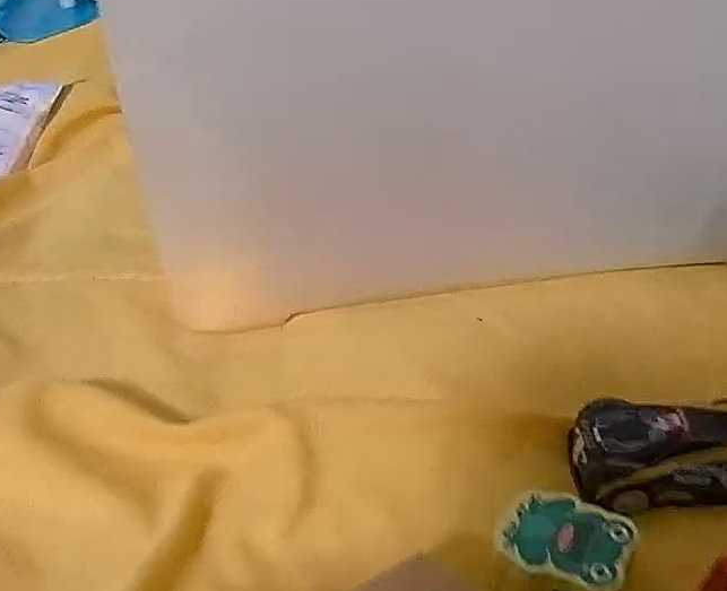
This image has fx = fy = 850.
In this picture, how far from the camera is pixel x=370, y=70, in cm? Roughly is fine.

23 centimetres

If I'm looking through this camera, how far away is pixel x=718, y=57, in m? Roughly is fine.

0.25 metres

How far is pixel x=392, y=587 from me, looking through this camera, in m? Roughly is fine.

0.15 metres

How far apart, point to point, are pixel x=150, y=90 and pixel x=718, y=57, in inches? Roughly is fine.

7 inches

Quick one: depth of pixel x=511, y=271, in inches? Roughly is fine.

11 inches

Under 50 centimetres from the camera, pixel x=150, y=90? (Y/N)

Y

